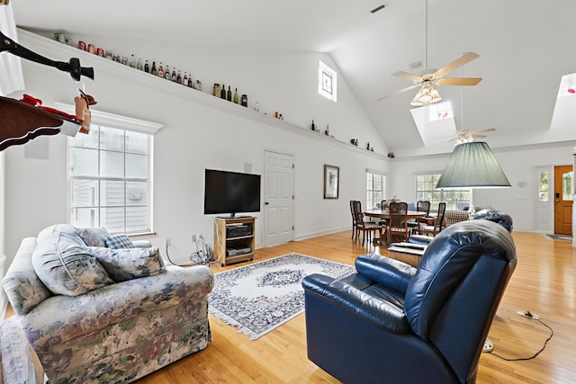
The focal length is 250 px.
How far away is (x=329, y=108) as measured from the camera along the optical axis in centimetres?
680

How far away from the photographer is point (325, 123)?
662cm

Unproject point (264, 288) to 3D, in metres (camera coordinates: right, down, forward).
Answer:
(-0.29, 1.16, 2.95)

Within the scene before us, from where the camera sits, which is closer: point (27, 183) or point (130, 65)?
point (27, 183)

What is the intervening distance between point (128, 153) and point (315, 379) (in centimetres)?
341

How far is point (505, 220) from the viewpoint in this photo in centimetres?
199

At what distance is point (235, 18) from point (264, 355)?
3974 millimetres

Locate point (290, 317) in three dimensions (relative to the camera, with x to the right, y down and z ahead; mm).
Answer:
(21, 1177, 2295)

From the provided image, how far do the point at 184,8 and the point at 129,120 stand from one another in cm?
153

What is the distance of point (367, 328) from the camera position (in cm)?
125

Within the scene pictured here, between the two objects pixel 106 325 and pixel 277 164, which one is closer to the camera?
pixel 106 325

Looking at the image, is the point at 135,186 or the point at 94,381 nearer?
the point at 94,381

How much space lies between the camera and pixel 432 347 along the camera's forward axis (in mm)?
1053

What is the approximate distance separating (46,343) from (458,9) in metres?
7.17

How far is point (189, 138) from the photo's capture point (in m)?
3.89

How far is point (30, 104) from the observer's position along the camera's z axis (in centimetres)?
83

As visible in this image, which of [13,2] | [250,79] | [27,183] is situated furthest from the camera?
[250,79]

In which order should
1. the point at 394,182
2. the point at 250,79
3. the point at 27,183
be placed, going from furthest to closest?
the point at 394,182 > the point at 250,79 > the point at 27,183

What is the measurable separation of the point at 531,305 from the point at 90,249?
4022mm

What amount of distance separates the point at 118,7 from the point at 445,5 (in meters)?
5.58

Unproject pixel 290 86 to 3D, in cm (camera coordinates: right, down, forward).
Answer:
(5, -240, 559)

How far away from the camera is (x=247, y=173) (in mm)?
4629

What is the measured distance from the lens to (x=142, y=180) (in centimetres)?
345
